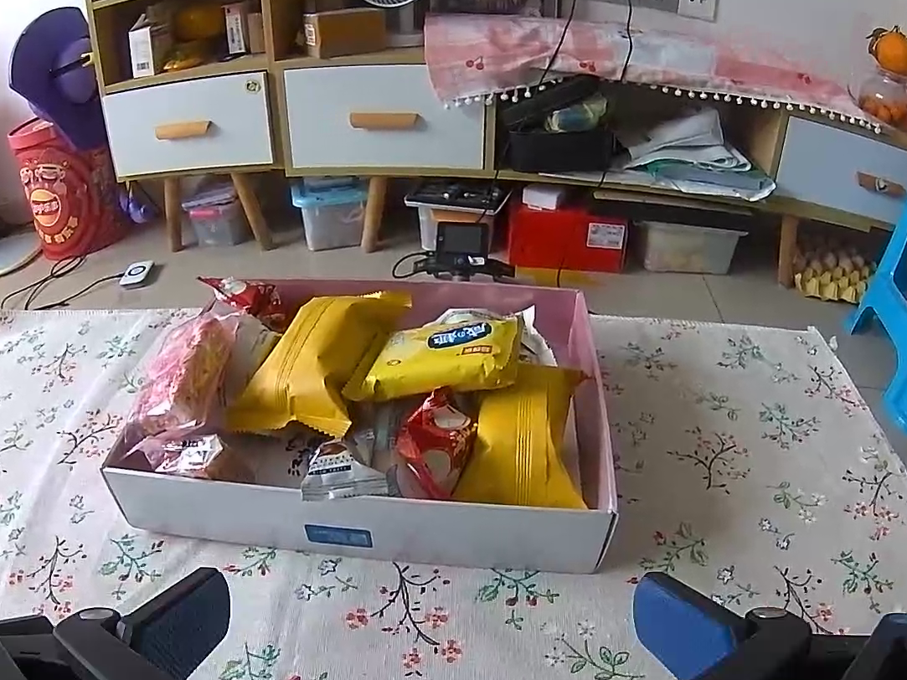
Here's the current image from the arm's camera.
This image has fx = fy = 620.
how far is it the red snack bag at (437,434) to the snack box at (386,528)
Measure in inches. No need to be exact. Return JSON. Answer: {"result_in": 2}
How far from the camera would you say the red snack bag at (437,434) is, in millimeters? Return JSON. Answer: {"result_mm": 282}
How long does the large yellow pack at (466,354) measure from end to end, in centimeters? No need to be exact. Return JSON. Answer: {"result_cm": 8}
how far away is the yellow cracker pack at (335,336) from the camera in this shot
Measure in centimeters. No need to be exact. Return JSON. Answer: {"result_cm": 32}
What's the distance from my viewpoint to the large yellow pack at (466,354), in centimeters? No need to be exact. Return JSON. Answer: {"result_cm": 30}
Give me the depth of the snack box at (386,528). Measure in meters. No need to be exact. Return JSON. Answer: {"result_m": 0.28}
